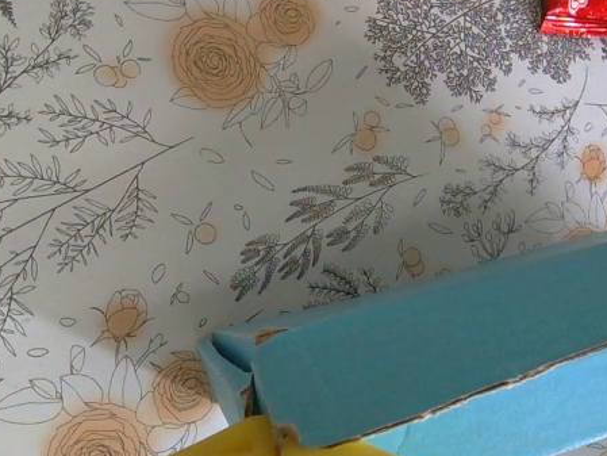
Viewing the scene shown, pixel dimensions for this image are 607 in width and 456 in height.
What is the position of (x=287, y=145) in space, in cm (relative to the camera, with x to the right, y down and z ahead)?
(-0.8, -3.7, 24.1)

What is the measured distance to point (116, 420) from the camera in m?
0.199

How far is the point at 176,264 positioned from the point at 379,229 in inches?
3.78

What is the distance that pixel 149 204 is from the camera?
216 millimetres

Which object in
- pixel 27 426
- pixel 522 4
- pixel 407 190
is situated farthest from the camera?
pixel 522 4

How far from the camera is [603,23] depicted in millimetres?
308

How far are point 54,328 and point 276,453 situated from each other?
153mm

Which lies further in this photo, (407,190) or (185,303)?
(407,190)

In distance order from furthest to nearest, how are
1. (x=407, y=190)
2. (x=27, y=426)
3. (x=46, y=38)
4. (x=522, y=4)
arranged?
1. (x=522, y=4)
2. (x=407, y=190)
3. (x=46, y=38)
4. (x=27, y=426)

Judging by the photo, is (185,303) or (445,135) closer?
(185,303)

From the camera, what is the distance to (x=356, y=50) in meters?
0.261

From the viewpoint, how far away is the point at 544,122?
29.5cm

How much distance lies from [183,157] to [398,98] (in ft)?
0.365

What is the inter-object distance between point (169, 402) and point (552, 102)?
0.829 ft

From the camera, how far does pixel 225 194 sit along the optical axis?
228 mm

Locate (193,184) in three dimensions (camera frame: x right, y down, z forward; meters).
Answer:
(-0.047, -0.018, 0.224)

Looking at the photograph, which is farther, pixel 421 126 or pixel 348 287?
pixel 421 126

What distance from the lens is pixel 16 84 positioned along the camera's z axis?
205 millimetres

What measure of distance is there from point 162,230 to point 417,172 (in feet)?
0.413

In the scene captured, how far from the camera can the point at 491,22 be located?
0.957 ft

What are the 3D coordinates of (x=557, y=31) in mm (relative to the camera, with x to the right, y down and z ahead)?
(140, -108, 302)

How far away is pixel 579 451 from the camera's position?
0.273m

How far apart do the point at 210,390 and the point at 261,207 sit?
0.265ft
